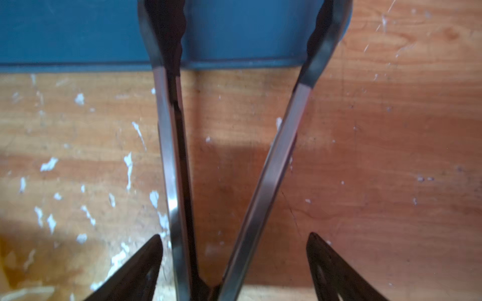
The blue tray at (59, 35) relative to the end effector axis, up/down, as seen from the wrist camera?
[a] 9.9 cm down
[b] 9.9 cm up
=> b
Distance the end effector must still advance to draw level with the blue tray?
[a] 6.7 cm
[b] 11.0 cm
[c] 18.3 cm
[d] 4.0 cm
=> a
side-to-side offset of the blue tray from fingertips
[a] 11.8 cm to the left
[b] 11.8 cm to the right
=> a
